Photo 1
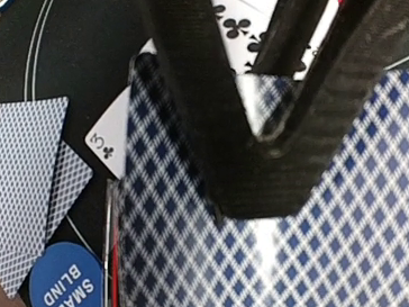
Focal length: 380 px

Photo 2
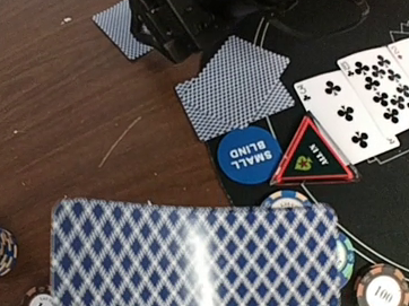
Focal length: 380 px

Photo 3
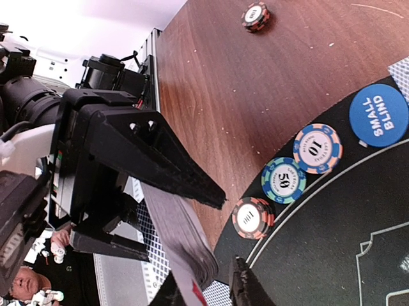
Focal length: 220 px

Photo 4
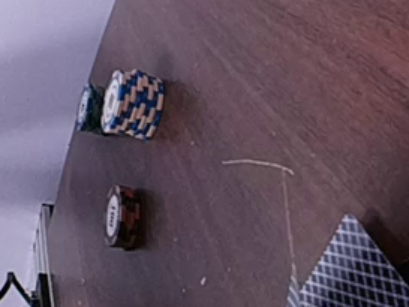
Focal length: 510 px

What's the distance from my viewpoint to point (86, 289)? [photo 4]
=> About 41.8cm.
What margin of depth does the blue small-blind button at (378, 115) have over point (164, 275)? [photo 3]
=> 2.4cm, approximately.
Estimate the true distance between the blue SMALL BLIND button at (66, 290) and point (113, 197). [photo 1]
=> I'd say 5.1cm.
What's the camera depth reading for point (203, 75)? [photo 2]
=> About 32.7cm from the camera.
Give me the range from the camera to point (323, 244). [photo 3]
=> Approximately 14.4cm.
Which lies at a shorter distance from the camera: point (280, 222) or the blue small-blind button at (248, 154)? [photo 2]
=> Point (280, 222), by the look of it.
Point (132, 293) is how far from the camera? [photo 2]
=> Estimated at 7.2cm.
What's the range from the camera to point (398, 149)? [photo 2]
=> Depth: 28.3cm.
